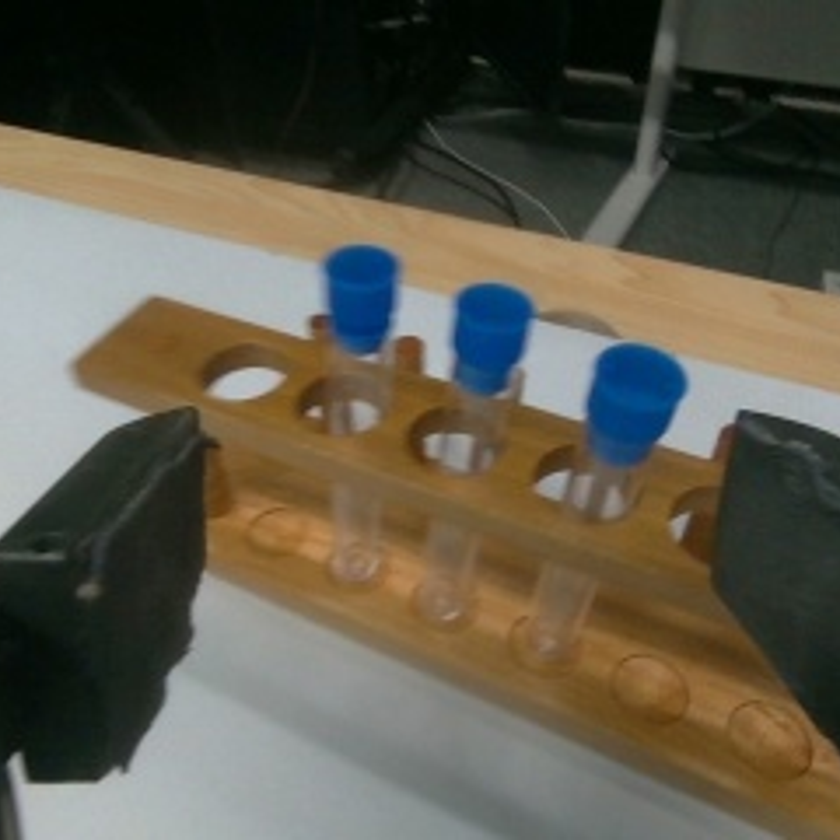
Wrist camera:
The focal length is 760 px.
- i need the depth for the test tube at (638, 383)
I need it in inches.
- ~5.3 in
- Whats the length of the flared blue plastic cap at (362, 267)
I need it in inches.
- ~0.9 in
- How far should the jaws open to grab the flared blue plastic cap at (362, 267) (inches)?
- ~0.5 in
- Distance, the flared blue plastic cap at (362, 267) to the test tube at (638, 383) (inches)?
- ~2.3 in
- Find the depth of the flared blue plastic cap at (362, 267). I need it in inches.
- ~6.1 in
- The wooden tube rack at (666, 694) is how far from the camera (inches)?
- ~7.9 in
